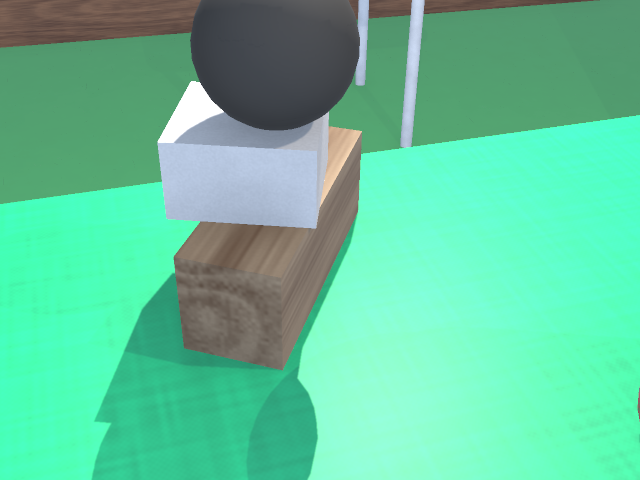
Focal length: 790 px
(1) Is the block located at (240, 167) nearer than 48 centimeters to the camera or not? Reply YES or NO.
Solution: YES.
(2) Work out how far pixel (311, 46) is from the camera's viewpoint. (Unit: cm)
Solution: 18.2 centimeters.
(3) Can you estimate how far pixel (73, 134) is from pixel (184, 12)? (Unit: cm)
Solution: 73.9 centimeters.
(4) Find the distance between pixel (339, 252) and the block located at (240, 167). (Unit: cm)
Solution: 6.5 centimeters.
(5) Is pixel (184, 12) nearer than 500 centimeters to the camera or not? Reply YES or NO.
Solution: YES.
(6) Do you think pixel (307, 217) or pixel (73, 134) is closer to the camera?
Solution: Pixel (307, 217).
